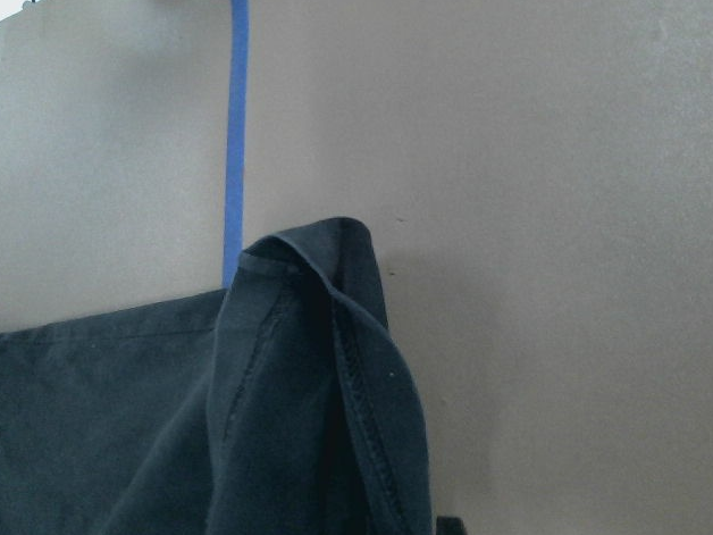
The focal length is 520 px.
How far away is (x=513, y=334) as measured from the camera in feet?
0.56

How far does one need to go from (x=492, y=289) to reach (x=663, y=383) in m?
0.06

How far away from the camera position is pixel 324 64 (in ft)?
0.77

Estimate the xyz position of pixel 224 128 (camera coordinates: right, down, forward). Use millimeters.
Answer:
(-64, -67, 252)

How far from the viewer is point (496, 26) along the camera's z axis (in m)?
0.20

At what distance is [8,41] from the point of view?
35.0 centimetres

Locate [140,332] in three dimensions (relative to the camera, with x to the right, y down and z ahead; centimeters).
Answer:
(-9.7, 2.9, 23.6)

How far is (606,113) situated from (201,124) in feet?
0.59

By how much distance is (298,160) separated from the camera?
0.23 meters

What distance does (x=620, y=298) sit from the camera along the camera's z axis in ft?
0.53

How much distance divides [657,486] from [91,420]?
0.720ft

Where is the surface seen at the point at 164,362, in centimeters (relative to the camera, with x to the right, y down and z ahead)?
(-8.3, 4.1, 22.6)

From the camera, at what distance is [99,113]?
0.963 ft

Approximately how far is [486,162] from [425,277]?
4.8 centimetres

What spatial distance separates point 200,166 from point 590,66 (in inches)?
6.84

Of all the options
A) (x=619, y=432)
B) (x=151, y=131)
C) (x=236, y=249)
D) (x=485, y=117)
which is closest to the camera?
(x=619, y=432)

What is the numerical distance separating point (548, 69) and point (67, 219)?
0.25 metres

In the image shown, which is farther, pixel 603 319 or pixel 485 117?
pixel 485 117

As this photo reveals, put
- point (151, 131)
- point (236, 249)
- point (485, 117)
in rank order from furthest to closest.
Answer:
1. point (151, 131)
2. point (236, 249)
3. point (485, 117)

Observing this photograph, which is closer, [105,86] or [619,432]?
[619,432]

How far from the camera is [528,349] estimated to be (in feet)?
0.56

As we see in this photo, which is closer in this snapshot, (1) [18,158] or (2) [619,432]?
(2) [619,432]

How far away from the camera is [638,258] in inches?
6.47
